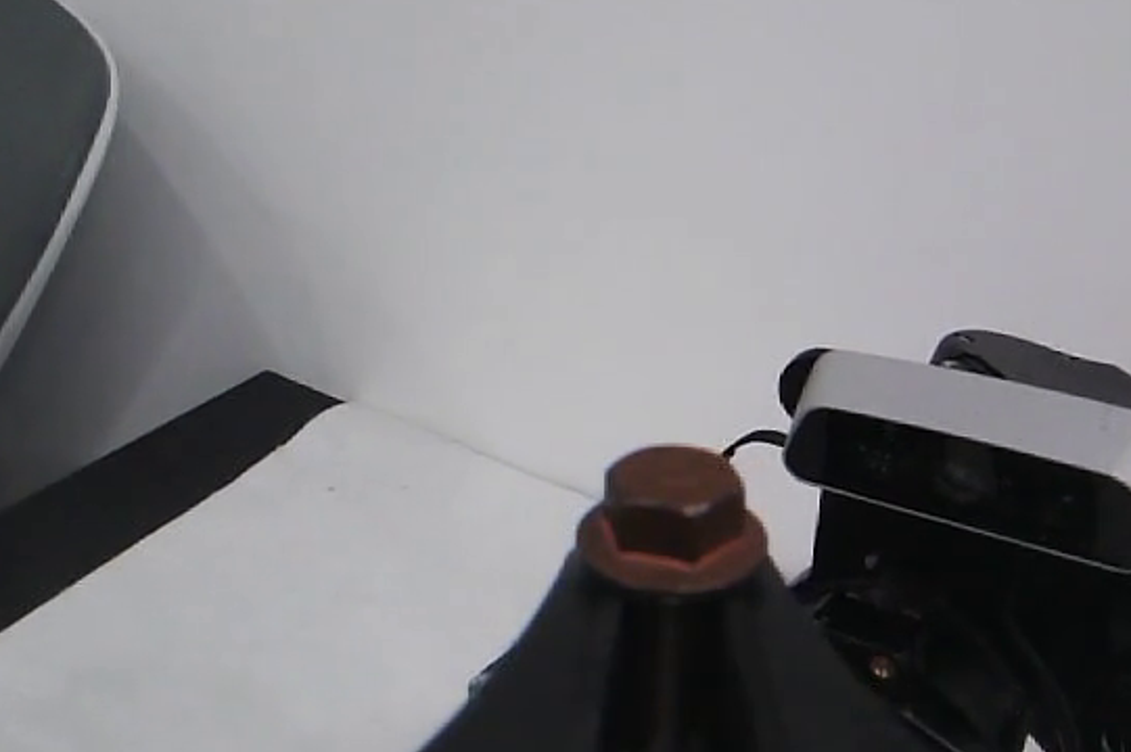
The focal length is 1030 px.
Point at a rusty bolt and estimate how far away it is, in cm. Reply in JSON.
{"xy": [672, 529], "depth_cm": 9.6}
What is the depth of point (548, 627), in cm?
9.4
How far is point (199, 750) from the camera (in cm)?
49.3
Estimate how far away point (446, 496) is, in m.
0.757
